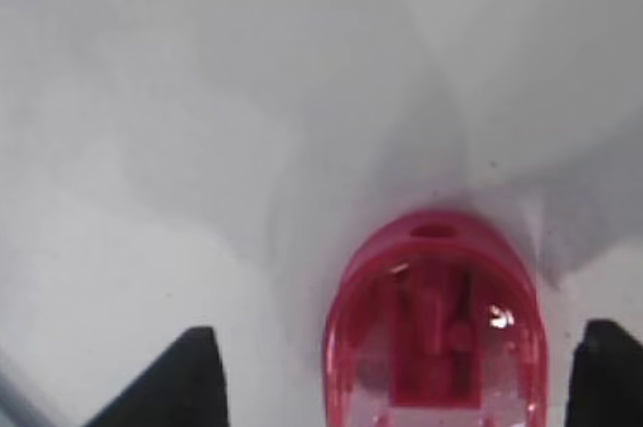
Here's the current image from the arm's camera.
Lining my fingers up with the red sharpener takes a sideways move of 7mm to the right.
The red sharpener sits 134mm from the camera.
